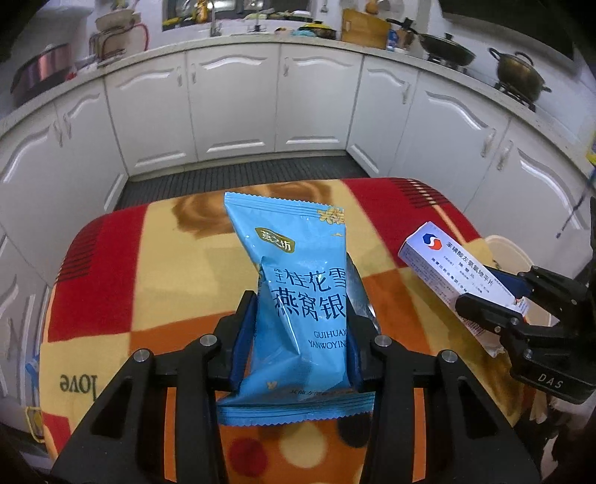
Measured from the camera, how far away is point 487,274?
0.447 feet

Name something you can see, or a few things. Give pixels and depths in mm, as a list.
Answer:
- dark floor mat [242, 179]: 1164 mm
- blanket-covered table [112, 298]: 163 mm
- blue snack wrapper [294, 298]: 87 mm

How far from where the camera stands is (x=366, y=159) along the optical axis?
119.2 centimetres

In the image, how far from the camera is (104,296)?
0.162 m

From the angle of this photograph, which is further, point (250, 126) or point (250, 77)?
point (250, 126)

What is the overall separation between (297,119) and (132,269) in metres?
1.224

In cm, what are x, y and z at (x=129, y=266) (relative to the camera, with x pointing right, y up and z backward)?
(-16.9, -2.3, -18.9)

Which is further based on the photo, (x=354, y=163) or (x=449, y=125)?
(x=354, y=163)

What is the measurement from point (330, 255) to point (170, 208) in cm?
22.2

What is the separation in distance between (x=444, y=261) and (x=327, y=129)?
4.296 feet

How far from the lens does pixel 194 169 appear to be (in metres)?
1.202

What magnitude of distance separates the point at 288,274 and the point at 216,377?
51mm

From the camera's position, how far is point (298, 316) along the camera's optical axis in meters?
0.082

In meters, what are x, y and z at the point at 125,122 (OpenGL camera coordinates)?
(-0.889, 0.636, -0.827)

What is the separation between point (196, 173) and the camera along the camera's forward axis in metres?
1.180

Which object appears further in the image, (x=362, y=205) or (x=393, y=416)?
(x=362, y=205)

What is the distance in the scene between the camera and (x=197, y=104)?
92.4 centimetres

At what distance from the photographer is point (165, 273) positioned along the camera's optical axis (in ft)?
0.620
